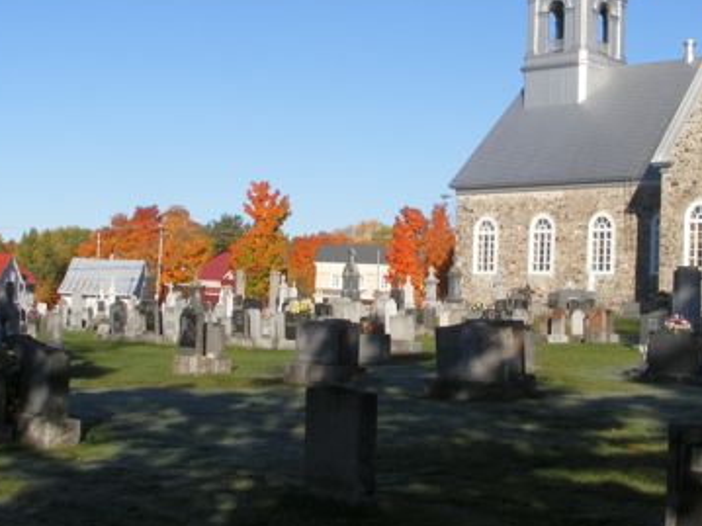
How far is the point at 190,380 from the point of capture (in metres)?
19.6

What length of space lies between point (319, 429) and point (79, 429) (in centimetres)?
390

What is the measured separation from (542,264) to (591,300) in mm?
10177

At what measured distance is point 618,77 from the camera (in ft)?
181

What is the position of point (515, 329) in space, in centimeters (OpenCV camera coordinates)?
(212, 86, 1708)

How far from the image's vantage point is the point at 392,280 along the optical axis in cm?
7406

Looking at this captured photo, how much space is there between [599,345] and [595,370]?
743cm

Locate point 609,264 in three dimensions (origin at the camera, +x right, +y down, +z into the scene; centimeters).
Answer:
(988, 7, 5047)

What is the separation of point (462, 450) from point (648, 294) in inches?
1464

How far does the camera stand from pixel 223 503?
944 centimetres

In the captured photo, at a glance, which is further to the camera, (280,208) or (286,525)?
(280,208)

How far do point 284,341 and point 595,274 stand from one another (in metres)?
24.3

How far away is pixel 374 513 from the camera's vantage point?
9.14 meters

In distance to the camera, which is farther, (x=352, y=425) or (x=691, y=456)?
(x=352, y=425)

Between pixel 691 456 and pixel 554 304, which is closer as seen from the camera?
pixel 691 456

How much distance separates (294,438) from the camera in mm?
12823

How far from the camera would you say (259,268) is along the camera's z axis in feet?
242

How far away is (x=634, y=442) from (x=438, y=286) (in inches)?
2521

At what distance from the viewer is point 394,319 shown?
26.7 m

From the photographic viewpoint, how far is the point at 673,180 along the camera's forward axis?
4604 cm

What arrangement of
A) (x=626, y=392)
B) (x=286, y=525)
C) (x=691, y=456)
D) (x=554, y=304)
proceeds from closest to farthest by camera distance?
(x=691, y=456) < (x=286, y=525) < (x=626, y=392) < (x=554, y=304)

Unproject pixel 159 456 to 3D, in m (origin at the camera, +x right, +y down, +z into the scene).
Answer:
(-1.68, 1.69, 11.69)

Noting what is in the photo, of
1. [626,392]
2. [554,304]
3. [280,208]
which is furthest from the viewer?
[280,208]
